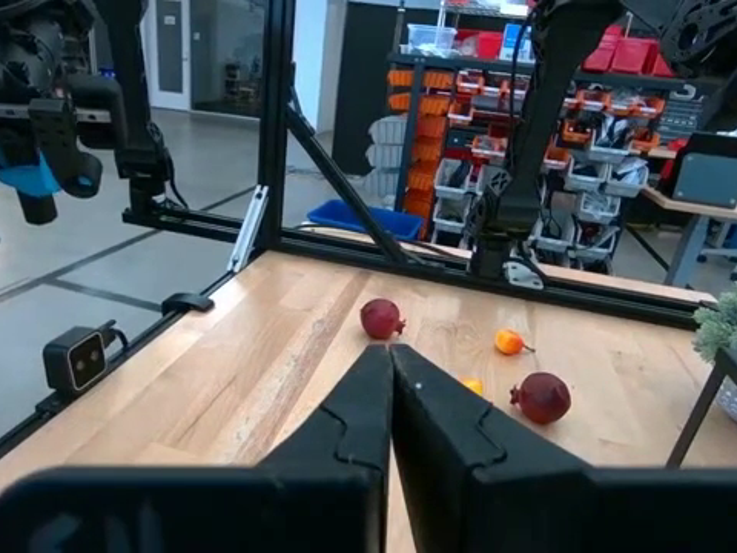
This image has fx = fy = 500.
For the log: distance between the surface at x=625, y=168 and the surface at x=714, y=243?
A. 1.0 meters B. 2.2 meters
B.
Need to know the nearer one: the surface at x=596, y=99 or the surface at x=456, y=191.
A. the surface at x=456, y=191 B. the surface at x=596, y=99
B.
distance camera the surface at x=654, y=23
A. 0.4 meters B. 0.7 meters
A.
